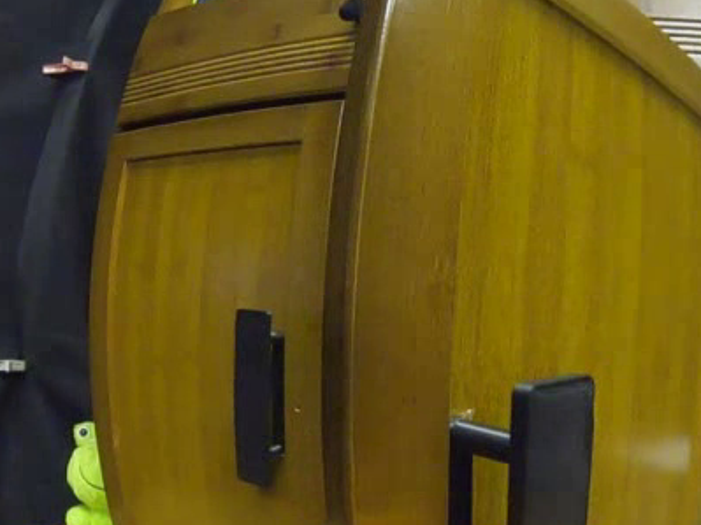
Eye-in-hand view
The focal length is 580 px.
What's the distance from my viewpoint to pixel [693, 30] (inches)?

12.1 inches

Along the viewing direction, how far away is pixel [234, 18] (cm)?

50.1 centimeters

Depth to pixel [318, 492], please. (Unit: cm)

41.7 centimeters

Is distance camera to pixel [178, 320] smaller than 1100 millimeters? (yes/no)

yes

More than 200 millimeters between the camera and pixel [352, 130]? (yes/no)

no

